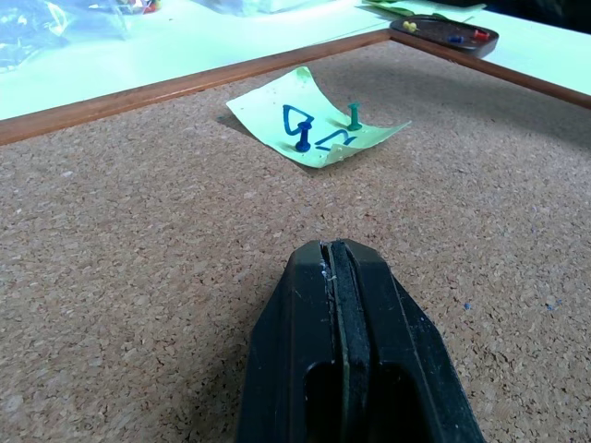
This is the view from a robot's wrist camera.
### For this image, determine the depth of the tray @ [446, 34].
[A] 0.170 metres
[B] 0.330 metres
[B] 0.330 metres

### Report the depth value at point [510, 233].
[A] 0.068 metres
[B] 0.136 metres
[B] 0.136 metres

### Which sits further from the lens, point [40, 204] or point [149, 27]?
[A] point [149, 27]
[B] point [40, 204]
[A] point [149, 27]

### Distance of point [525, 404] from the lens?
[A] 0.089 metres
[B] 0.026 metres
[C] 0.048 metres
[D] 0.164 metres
[A] 0.089 metres

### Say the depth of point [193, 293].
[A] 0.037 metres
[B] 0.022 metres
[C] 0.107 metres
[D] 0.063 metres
[C] 0.107 metres

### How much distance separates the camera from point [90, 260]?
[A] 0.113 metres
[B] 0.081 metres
[A] 0.113 metres

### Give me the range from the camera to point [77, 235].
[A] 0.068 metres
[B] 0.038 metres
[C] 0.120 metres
[C] 0.120 metres

